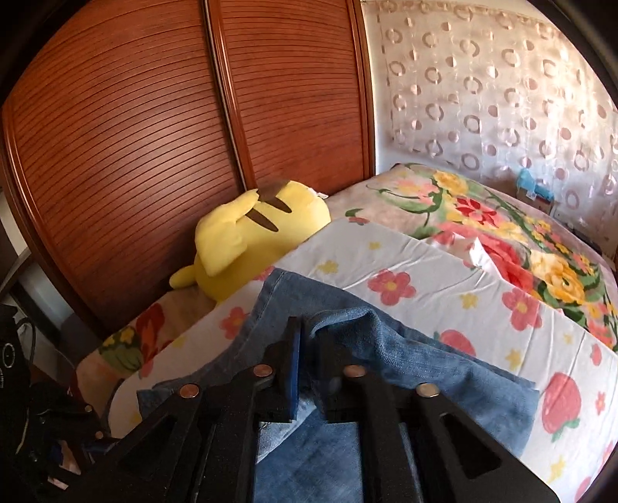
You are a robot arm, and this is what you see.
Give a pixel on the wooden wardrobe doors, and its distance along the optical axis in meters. [155, 136], 0.457 m
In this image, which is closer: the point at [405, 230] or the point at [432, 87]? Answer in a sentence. From the camera's viewpoint, the closer of the point at [405, 230] and the point at [432, 87] is the point at [405, 230].
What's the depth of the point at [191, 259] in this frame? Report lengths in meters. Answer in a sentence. The distance from the camera to the point at [191, 259] is 0.692 m.
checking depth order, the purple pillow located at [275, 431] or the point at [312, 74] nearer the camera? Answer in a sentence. I don't see any purple pillow in this image.
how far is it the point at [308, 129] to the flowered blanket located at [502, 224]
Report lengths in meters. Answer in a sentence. The distance of the point at [308, 129] from the flowered blanket located at [502, 224] is about 0.862 m.
